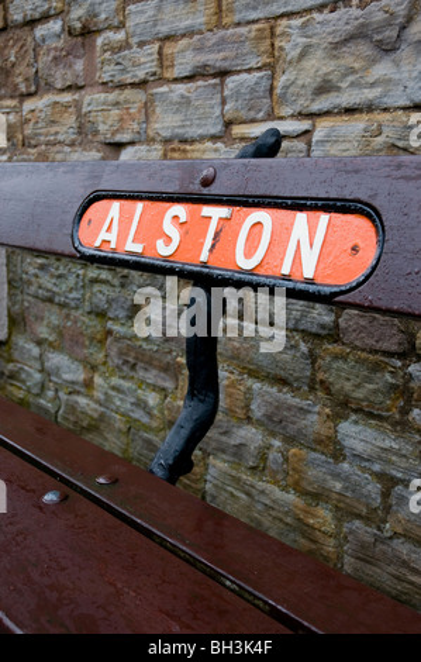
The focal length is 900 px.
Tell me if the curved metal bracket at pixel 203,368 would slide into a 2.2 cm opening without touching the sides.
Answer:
No
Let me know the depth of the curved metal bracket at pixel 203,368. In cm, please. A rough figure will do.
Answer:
118 cm
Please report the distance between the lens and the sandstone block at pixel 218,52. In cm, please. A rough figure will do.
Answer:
191 cm
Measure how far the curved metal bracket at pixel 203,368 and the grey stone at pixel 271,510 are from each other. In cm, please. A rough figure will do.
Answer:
87 cm
